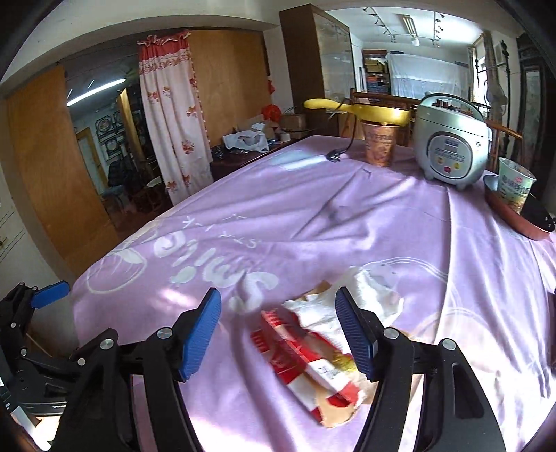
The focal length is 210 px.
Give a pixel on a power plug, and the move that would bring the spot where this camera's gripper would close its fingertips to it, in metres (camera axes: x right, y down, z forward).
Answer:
(335,156), offset (0.154, -0.254, 0.414)

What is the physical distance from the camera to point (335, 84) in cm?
204.5

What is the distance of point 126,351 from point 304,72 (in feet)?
8.362

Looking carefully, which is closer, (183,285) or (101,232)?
(183,285)

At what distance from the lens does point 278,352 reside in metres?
0.169

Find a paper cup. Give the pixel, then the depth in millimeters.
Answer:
(381, 146), 458 millimeters

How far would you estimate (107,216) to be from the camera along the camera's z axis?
124.2 centimetres

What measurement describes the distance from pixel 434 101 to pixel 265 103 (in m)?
2.278

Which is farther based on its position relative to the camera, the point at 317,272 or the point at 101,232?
the point at 101,232

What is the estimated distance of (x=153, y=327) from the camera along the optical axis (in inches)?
8.22

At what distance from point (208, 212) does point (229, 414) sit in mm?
336

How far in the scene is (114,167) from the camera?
3.010 m

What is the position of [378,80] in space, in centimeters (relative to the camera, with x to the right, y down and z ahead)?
(227.5, -358.0, 352.8)

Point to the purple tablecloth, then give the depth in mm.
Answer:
(348,226), 307 mm

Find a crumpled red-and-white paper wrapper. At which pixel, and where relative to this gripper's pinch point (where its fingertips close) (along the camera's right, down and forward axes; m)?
(309, 358), offset (0.022, 0.055, 0.011)

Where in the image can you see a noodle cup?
[514,188]

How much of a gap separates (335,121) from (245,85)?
1.046 meters

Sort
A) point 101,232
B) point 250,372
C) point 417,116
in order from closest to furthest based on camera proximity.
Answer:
1. point 250,372
2. point 417,116
3. point 101,232

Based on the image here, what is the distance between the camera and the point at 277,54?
180.4 cm

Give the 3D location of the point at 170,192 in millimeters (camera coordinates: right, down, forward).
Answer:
(-949, -383, 1661)

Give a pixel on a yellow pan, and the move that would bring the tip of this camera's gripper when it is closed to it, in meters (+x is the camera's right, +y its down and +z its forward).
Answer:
(365, 111), offset (0.205, -0.335, 0.290)

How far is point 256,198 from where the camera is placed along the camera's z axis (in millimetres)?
411

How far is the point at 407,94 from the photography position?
320.8 cm
